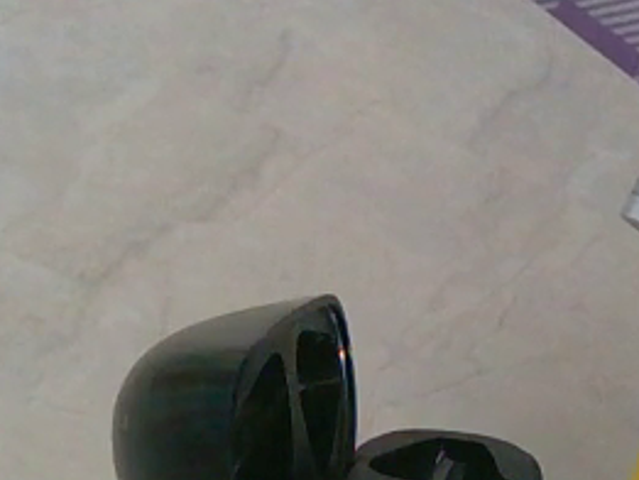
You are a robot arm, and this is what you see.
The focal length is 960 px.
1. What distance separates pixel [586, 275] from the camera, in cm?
50.4cm
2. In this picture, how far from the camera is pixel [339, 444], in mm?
95mm
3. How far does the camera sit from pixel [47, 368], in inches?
13.9in
